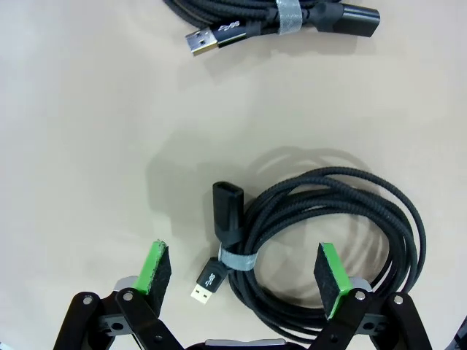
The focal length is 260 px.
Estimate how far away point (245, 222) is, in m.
0.144
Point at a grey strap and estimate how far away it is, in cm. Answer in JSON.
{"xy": [237, 259], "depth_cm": 14.7}
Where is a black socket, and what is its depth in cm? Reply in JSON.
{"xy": [226, 204], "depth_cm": 13.3}
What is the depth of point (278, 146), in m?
0.142
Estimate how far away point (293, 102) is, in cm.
13.3
